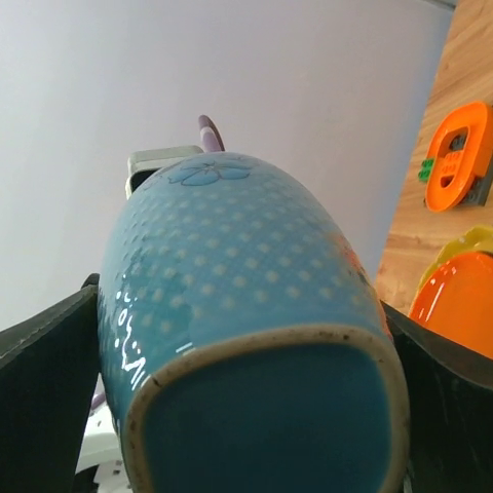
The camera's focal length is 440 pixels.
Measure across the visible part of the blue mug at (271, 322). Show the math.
Physical size ≈ 6.1 cm
Edge pixels: (99, 322), (384, 322)
Size in pixels = 384 - 99 = 285 px
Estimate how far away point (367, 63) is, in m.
0.774
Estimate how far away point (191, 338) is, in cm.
7.7
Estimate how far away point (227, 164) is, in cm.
12.0
